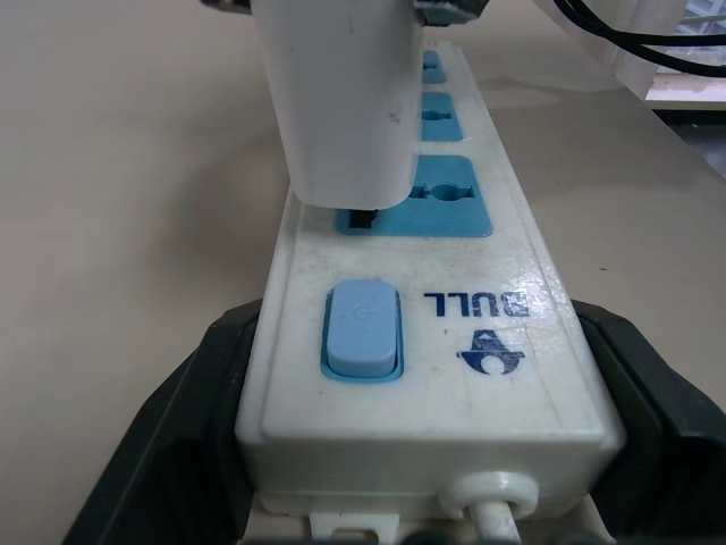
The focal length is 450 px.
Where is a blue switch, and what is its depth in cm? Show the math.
Pixel: (361, 340)
Opposite edges: (326, 330), (398, 330)
Size in pixels = 398 - 326 = 72 px
Physical size ≈ 1.2 cm
Depth = focal length × physical size / size in pixels = 450 × 1.2 / 72 = 7.5 cm
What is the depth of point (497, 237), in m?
0.09
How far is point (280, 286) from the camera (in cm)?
8.2
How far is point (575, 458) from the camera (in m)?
0.07
